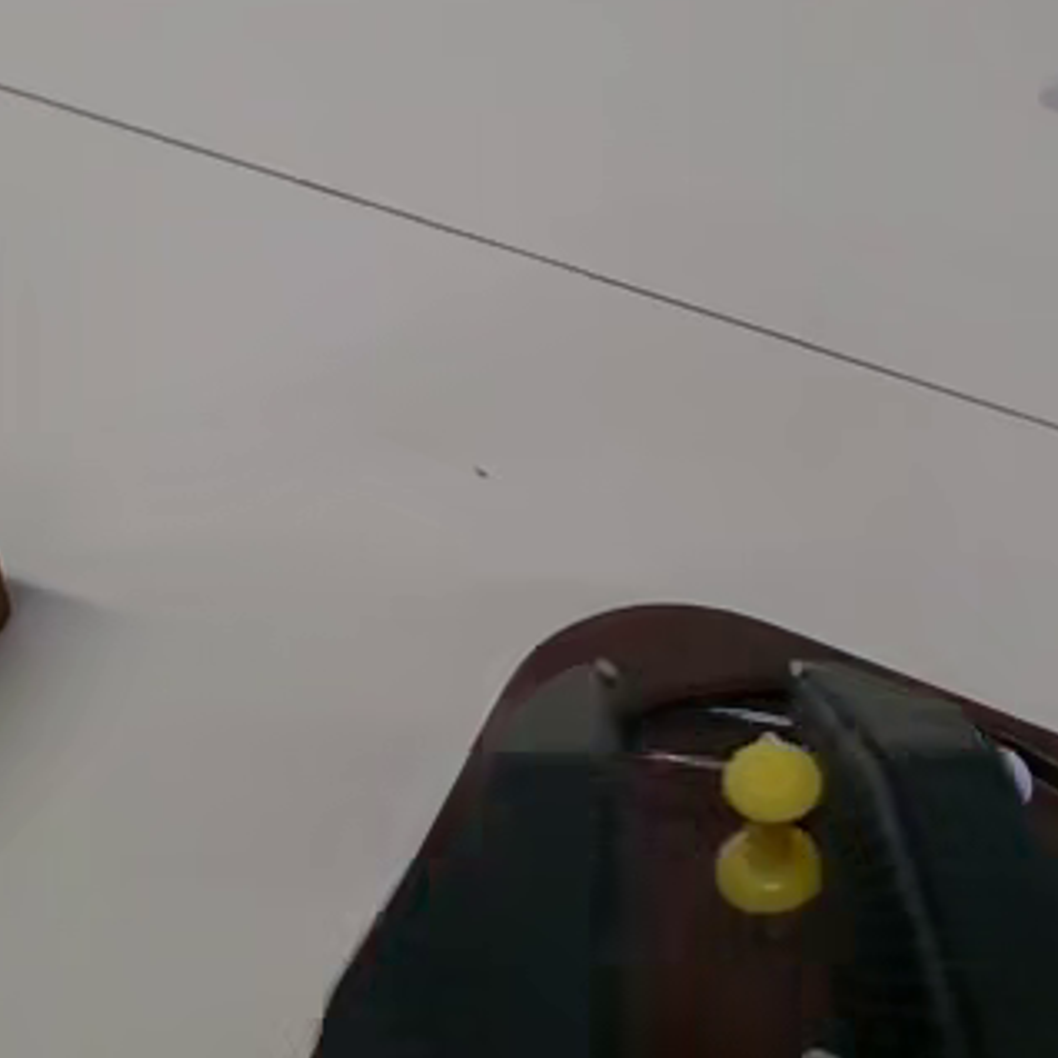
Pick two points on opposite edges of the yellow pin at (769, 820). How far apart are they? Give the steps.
Actual size ≈ 1.3 cm
Edges: (767, 913), (772, 737)
Size in the image = sqrt((772 - 767)^2 + (913 - 737)^2) = 176 px
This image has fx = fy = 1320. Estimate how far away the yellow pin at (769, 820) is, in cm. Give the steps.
Distance from the camera = focal length * actual size / size in the image = 1320 * 1.3 / 176 = 9.8 cm
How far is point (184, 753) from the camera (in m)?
0.142
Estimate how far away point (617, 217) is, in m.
0.217
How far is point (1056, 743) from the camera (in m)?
0.150
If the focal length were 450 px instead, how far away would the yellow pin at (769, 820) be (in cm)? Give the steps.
Distance from the camera = focal length * actual size / size in the image = 450 * 1.3 / 176 = 3.3 cm
